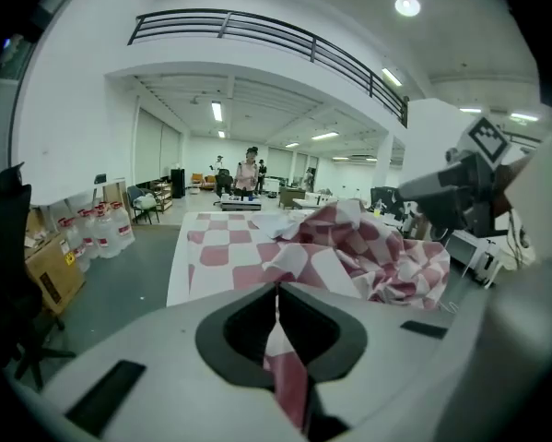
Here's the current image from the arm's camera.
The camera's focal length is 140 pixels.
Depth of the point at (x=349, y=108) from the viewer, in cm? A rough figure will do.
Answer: The camera is 192 cm from the point at (x=349, y=108).
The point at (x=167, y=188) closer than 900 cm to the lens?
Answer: yes
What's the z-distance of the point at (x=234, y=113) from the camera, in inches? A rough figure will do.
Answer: About 130 in from the camera.
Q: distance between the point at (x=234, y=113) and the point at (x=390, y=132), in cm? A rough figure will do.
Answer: Close to 412 cm.
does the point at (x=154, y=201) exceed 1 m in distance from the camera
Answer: yes
